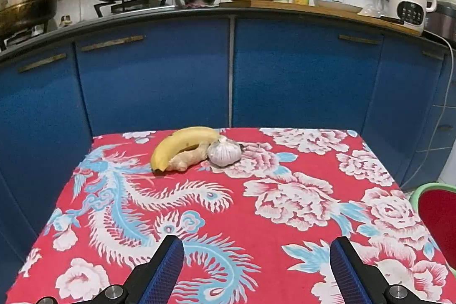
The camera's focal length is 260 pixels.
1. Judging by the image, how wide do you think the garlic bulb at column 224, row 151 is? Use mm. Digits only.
50
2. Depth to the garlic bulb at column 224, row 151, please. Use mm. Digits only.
401
